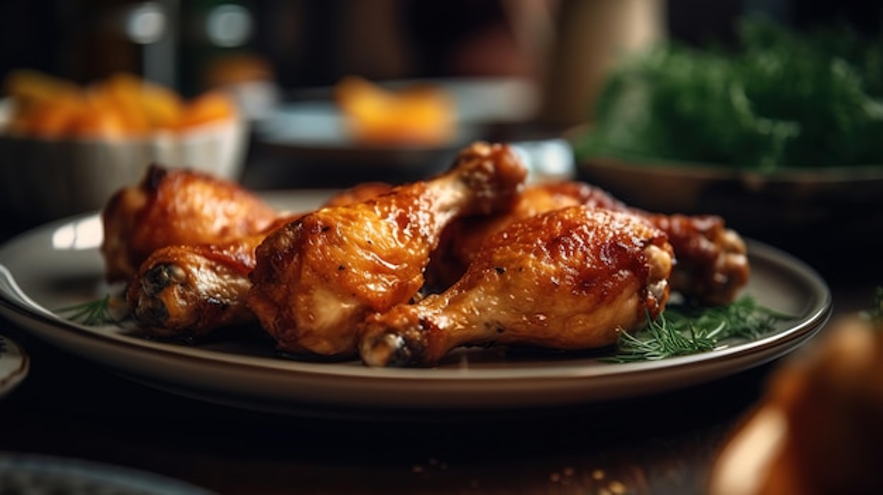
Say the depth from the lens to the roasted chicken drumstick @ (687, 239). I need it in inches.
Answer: 25.8 in
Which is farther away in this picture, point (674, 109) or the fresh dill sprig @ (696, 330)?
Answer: point (674, 109)
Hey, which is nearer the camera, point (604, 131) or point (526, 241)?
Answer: point (526, 241)
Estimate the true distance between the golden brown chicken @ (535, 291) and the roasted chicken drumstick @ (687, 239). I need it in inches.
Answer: 4.0 in
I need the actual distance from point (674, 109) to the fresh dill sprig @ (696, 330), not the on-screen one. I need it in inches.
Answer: 11.9 in
